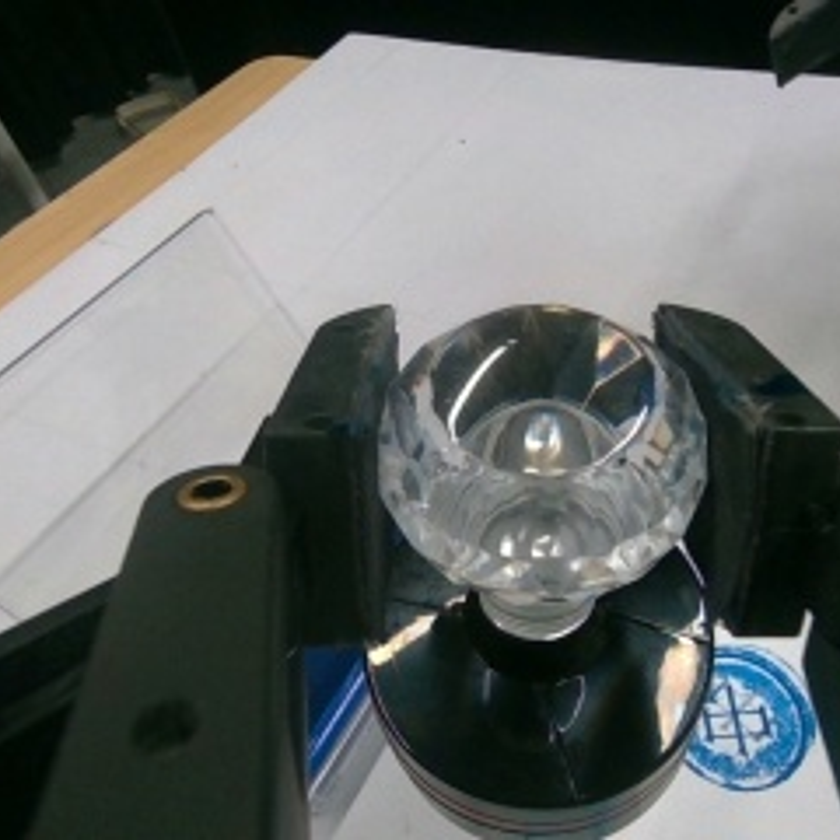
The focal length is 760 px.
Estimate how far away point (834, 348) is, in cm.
31.6
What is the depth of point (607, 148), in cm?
43.9
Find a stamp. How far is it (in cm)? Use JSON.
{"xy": [757, 726], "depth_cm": 21.8}
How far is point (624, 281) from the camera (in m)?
0.359
